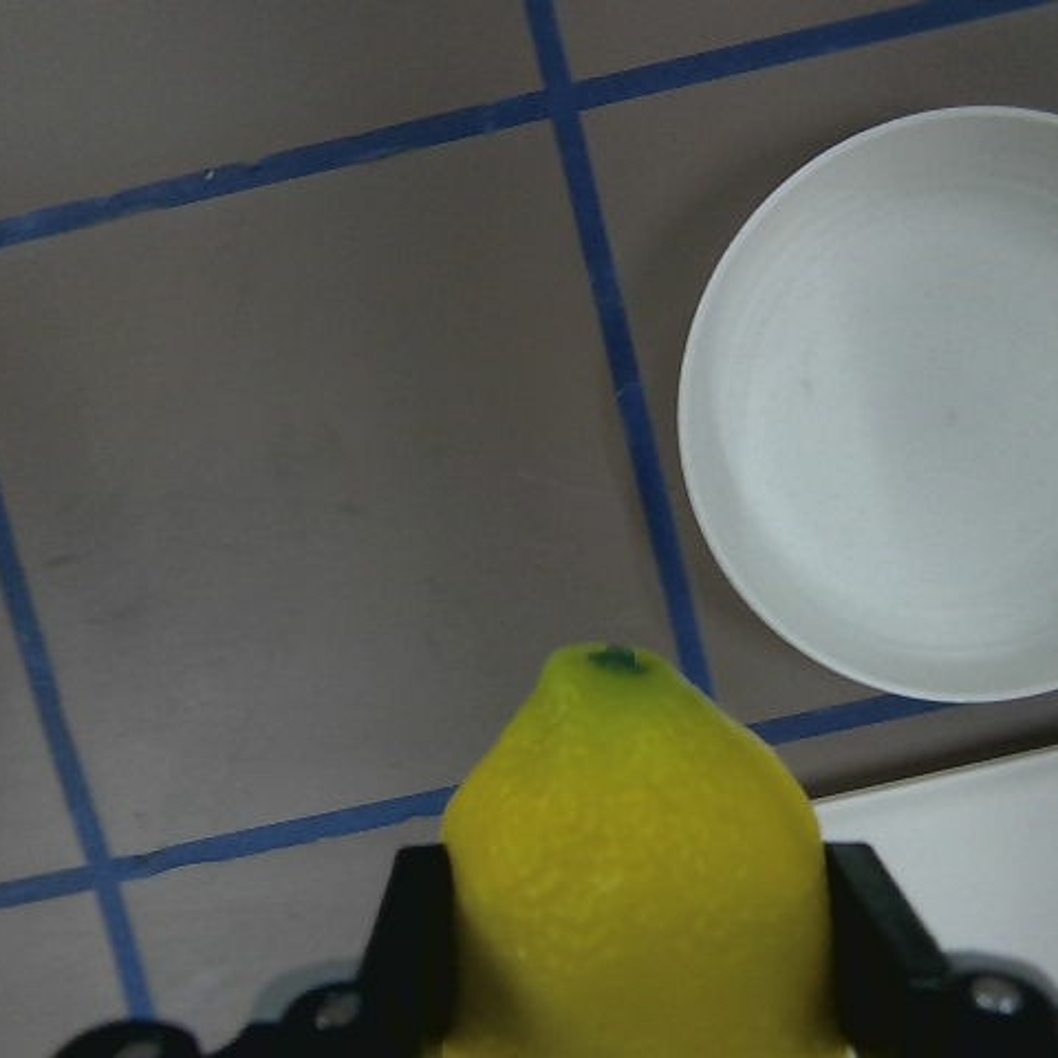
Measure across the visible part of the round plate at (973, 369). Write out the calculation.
Physical size ≈ 19.7 cm
Edges: (968, 109), (968, 699)
Size in the image = 699 − 109 = 590 px
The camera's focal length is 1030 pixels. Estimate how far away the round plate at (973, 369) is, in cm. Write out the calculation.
Depth = focal length × physical size ÷ size in the image = 1030 × 19.7 ÷ 590 = 34.4 cm
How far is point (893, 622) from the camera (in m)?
0.369
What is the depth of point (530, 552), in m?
0.374
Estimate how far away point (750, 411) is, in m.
0.362
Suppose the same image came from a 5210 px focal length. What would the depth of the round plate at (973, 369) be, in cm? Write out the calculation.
Depth = focal length × physical size ÷ size in the image = 5210 × 19.7 ÷ 590 = 174.0 cm
